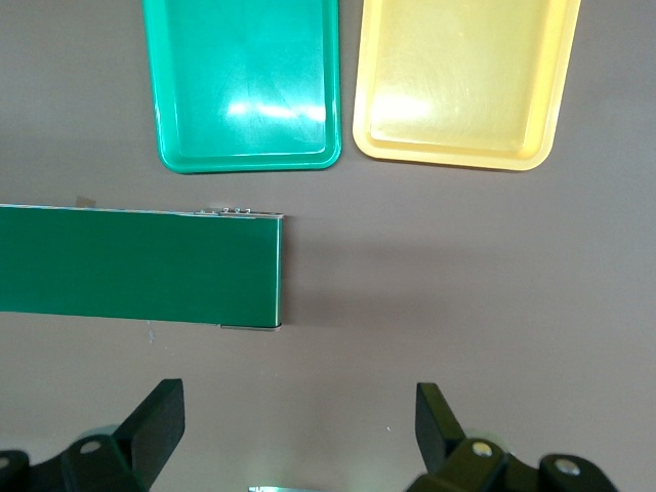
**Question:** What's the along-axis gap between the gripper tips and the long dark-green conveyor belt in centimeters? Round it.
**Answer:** 37 cm

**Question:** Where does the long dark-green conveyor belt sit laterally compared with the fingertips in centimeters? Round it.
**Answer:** Left by 24 cm

